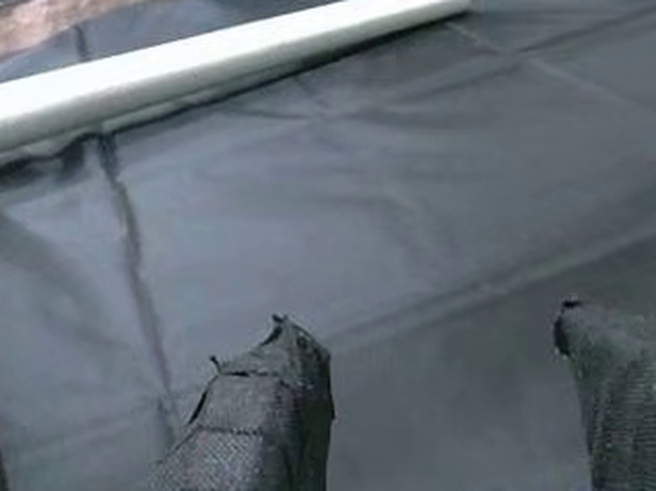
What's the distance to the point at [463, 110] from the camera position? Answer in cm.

The camera is 45.1 centimetres from the point at [463, 110].

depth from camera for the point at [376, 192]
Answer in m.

I'd estimate 0.392 metres.

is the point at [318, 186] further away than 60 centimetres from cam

No.

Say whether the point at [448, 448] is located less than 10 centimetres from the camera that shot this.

No.

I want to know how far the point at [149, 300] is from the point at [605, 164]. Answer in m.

About 0.207 metres.

